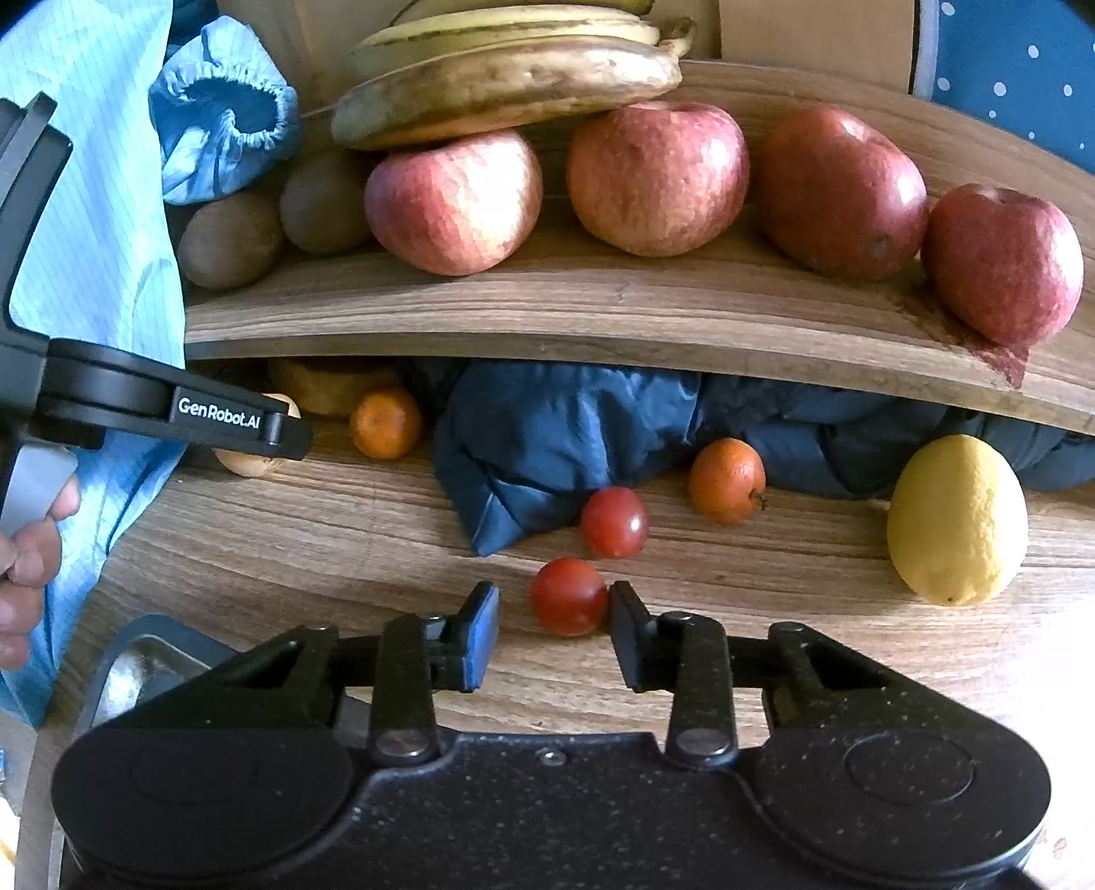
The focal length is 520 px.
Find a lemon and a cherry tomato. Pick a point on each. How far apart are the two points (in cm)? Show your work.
Lemon: pixel (957, 519), depth: about 12.3 cm
Cherry tomato: pixel (569, 597), depth: about 15.4 cm
Offset across the image: about 12.3 cm
Depth offset = 15.4 - 12.3 = 3.1 cm
Straight-line distance = sqrt(offset across the image^2 + depth offset^2) = sqrt(12.3^2 + 3.1^2) = 12.7 cm
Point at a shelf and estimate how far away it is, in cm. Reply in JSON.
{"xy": [547, 300], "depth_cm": 16.8}
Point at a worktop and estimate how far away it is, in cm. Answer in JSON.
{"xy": [342, 547], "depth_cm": 19.6}
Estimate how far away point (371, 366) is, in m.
0.221
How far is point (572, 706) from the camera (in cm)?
15.1
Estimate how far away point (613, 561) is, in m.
0.180
